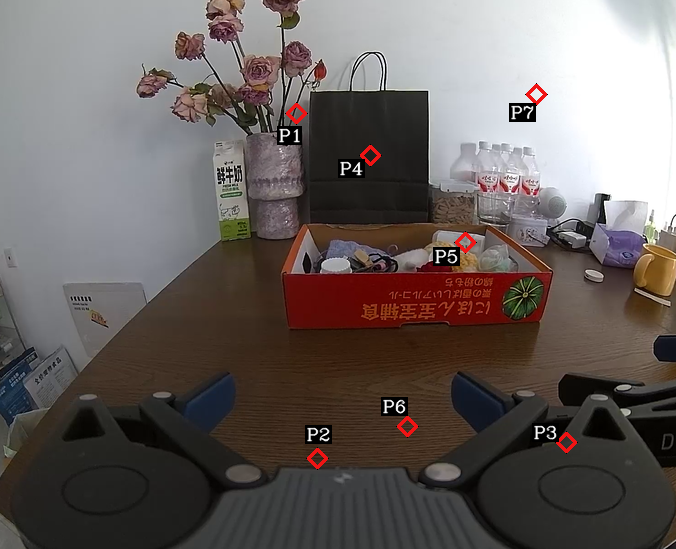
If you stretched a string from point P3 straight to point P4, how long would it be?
Around 68.9 centimetres.
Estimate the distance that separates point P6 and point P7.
Around 86.0 centimetres.
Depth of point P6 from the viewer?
Around 25.3 centimetres.
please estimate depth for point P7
Around 67.9 centimetres.
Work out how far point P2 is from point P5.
Around 40.0 centimetres.
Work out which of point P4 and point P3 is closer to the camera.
Point P3.
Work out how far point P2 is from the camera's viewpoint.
Around 22.8 centimetres.
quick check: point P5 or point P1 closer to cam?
Point P5.
